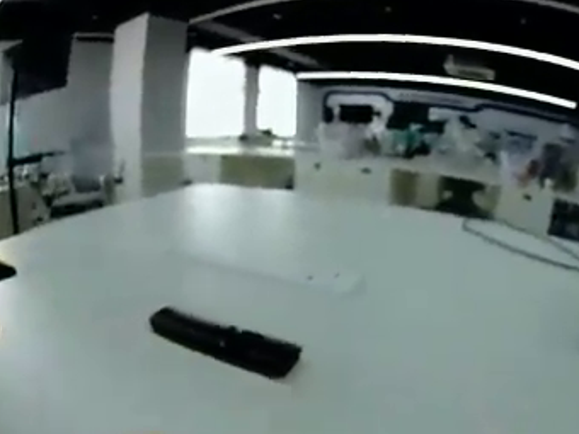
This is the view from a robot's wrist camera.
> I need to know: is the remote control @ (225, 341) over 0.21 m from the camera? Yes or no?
yes
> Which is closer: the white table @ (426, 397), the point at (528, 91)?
Looks like the white table @ (426, 397).
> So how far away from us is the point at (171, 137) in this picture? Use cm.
Looks like 400.5 cm.
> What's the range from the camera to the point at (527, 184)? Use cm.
It's about 239.0 cm away.
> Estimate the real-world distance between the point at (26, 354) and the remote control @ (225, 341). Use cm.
They're about 21.0 cm apart.
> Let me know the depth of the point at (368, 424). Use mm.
Its depth is about 215 mm.
